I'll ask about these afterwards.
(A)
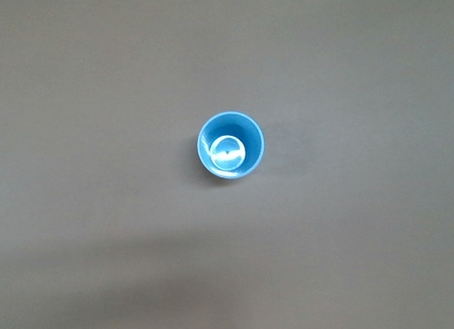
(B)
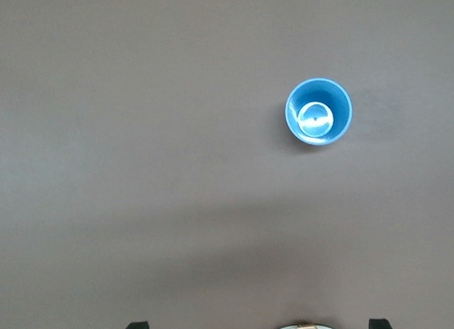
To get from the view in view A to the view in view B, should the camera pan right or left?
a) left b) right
a
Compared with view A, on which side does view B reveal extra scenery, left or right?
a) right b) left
b
